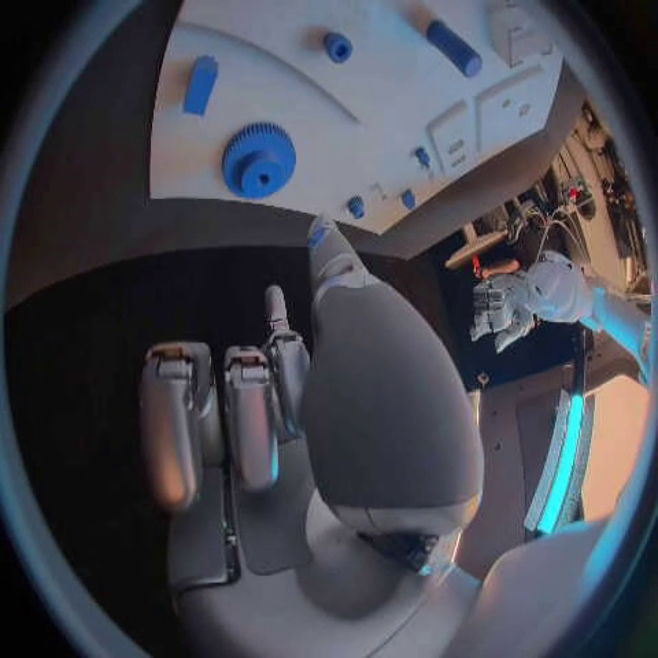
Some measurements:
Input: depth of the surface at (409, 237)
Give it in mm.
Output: 472 mm
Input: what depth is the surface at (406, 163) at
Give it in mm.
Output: 188 mm
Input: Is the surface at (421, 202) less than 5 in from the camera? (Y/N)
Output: N
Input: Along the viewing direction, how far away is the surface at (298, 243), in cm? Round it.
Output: 30 cm
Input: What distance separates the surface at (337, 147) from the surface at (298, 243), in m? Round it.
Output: 0.17 m
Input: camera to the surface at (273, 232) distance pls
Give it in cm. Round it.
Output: 25 cm
